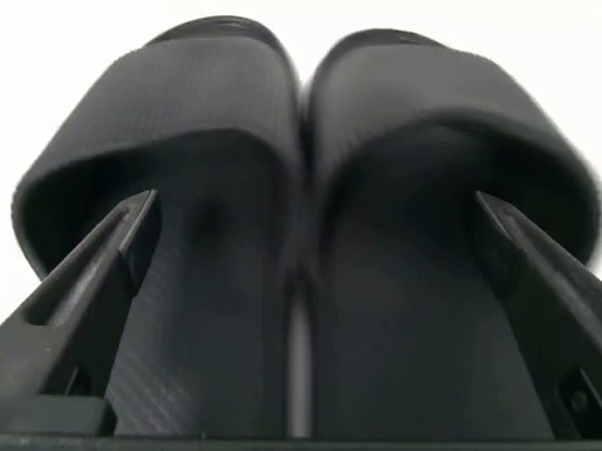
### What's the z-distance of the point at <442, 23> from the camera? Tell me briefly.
The point at <442, 23> sits about 222 millimetres away.

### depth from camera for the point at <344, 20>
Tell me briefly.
Maybe 222 millimetres.

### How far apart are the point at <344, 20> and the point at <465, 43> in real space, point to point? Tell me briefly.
I get 67 millimetres.

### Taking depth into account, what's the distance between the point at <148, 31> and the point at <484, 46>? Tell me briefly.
About 187 millimetres.

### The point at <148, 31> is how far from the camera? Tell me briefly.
Roughly 230 millimetres from the viewpoint.

